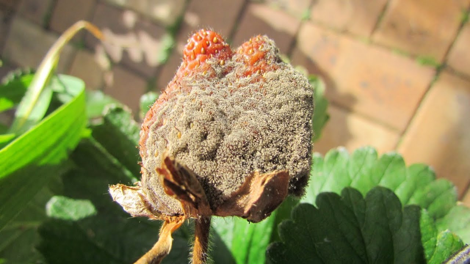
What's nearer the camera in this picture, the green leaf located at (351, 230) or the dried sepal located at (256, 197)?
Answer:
the dried sepal
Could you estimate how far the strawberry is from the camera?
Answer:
around 0.097 metres
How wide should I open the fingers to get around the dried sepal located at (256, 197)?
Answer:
around 0.009 metres
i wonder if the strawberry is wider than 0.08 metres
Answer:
no
